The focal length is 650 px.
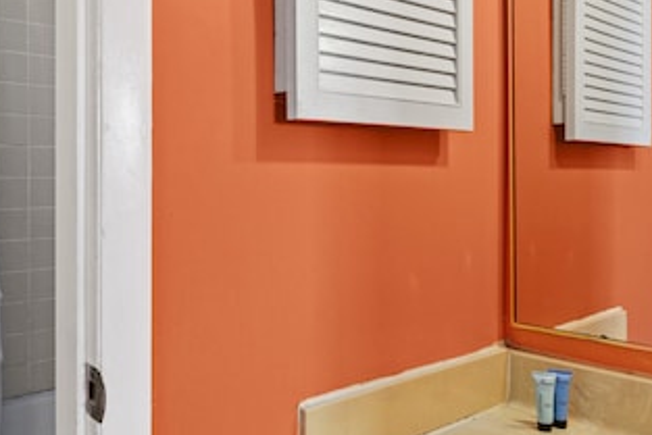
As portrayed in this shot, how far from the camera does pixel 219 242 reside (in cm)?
82

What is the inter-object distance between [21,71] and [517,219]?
62.4 inches

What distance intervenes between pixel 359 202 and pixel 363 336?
201 millimetres

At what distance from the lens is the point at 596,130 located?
124 cm

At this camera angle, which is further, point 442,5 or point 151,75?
point 442,5

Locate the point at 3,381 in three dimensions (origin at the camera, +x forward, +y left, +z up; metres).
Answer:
(2.01, 1.02, -0.52)

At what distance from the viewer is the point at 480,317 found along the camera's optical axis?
1.24 meters

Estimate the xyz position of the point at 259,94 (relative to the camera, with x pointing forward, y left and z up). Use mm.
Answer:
(855, 91, 164)

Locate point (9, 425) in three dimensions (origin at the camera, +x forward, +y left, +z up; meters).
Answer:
(1.97, 0.98, -0.64)

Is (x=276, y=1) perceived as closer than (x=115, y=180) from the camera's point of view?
No

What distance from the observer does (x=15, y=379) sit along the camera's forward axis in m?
2.05

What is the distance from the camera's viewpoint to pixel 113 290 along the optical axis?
0.71 metres

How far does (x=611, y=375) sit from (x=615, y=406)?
0.05 metres

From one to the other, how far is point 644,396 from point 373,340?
45cm

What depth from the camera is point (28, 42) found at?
1.99 meters

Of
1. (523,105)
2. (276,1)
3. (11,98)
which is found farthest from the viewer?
(11,98)

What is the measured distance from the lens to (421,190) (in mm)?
1106

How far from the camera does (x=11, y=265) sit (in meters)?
2.02

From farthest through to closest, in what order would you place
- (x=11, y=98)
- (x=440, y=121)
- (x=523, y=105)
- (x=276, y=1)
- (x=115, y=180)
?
(x=11, y=98), (x=523, y=105), (x=440, y=121), (x=276, y=1), (x=115, y=180)

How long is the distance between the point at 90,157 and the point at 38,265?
1554 millimetres

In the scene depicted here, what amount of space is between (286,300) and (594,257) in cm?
64

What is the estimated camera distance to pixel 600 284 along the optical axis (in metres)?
1.23
